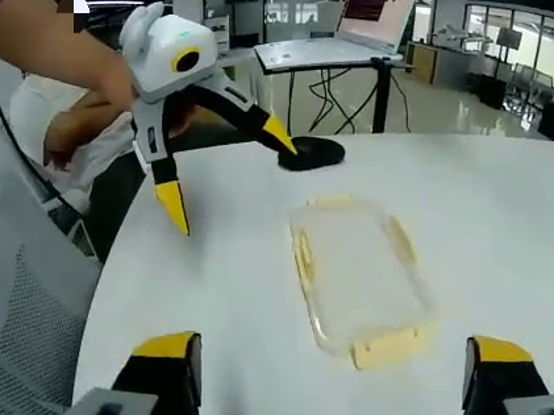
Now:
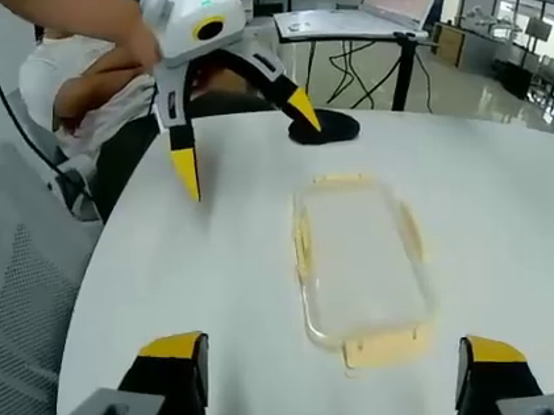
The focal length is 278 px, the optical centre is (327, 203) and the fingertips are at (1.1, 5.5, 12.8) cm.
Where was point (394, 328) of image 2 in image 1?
[396, 329]
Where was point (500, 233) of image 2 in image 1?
[488, 237]
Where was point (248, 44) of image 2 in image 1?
[219, 78]
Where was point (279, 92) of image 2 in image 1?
[253, 123]
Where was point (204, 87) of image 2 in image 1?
[181, 122]
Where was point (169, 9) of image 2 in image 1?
[148, 43]
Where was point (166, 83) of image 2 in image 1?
[145, 119]
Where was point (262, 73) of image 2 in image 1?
[235, 104]
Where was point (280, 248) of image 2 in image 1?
[281, 267]
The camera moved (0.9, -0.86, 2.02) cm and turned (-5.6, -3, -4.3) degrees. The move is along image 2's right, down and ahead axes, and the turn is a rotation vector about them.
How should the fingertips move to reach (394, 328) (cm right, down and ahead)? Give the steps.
In image 1: (396, 329)
Lens distortion: significant, but it mostly cancels in the depth
Without the rotation = (396, 329) rotated by (5.6, 3, 4.3) degrees = (400, 304)
Disparity in y = 304 - 328 = -24 px
Pixels from centre = 304 - 203 = 101 px
Depth = (focal length × move down - pixels from centre × move ahead) / disparity = (278 × (-0.86) - 101 × 2.02) / (-24) = (-239.08 - 204.02) / (-24) = -443.1 / (-24) = 18.5 cm
Right of the camera ≈ 4.9 cm
Down from the camera ≈ 9.2 cm
Offset = (right, down, depth) - fingertips = (4.9, 9.2, 18.5) - (1.1, 5.5, 12.8) = (3.8, 3.7, 5.7) cm
Between the fingers? no
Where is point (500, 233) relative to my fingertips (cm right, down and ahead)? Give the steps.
In image 1: (488, 237)
Lens distortion: too large to triangulate
Depth by eye ≈ 27.8 cm
Right of the camera ≈ 20.2 cm
Down from the camera ≈ 3.6 cm
Offset = (right, down, depth) - fingertips = (20.2, 3.6, 27.8) - (1.1, 5.5, 12.8) = (19.1, -1.9, 15.0) cm
Between the fingers? no
